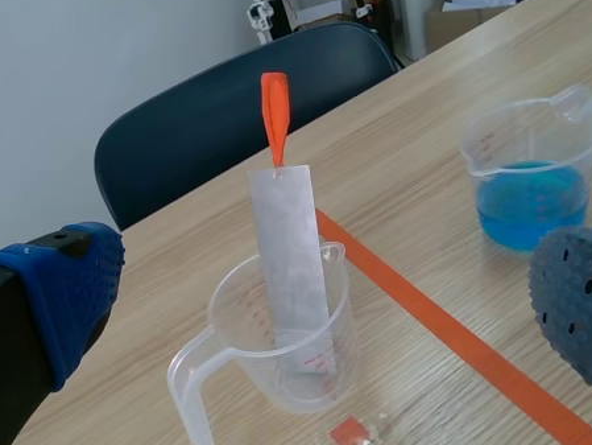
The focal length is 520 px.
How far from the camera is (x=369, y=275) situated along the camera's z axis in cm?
43.4

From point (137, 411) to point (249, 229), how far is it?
0.21 meters

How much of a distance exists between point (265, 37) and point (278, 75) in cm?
159.0

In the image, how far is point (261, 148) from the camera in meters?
0.73

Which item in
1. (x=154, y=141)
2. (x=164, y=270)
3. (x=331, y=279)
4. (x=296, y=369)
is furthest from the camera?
(x=154, y=141)

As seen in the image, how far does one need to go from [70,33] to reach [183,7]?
0.44m

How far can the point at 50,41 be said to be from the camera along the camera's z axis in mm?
1165

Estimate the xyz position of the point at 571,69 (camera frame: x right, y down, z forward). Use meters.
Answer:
(0.302, -0.168, 0.587)

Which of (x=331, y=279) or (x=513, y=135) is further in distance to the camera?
(x=513, y=135)

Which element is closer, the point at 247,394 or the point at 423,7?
the point at 247,394

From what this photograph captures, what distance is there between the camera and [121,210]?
676mm

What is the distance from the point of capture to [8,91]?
107.6cm

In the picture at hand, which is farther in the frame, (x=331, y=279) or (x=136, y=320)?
(x=136, y=320)

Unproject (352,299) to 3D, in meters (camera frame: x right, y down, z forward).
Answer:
(0.045, 0.062, 0.419)

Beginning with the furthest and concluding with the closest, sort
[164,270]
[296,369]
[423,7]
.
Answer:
[423,7], [164,270], [296,369]

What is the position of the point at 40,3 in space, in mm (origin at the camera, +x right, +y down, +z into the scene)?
(-565, -483, 1145)

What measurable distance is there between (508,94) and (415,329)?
33.6 cm

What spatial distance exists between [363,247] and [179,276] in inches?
7.24

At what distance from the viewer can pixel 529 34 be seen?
2.226 ft

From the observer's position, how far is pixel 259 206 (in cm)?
34.8

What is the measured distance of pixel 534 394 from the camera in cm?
31.5

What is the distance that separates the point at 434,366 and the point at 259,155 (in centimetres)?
37.3

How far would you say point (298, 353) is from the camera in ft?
0.96
